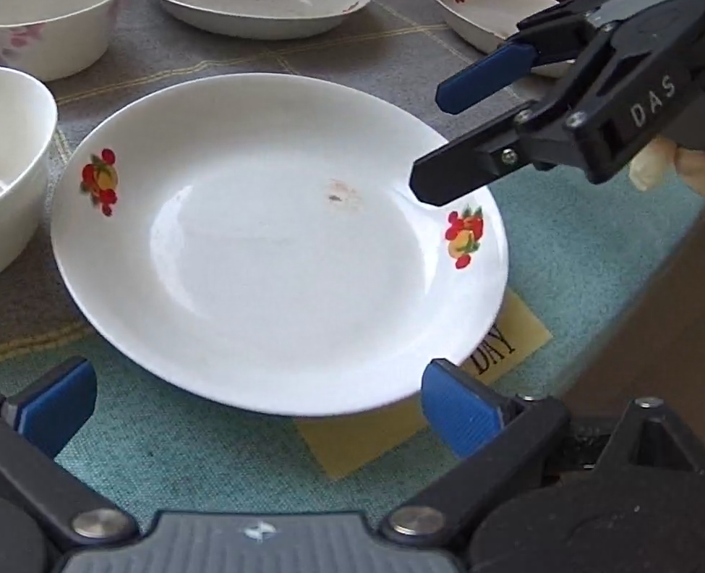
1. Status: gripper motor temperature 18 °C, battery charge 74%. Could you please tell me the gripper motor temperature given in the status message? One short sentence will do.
The gripper motor temperature is 18 °C.
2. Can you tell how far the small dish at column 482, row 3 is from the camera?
roughly 470 millimetres
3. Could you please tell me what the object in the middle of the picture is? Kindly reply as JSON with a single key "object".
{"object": "plate"}
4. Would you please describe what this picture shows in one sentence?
A white plate with red and yellow fruit decorations sits on a cloth-covered surface near other dishes, with black and blue gripper jaws around it.
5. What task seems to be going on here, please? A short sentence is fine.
Grippers seem to be handling a plate on a table.
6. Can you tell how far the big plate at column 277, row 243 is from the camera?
roughly 229 millimetres
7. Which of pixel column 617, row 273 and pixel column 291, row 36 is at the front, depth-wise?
pixel column 617, row 273
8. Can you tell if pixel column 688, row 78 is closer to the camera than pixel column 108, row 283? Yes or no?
yes
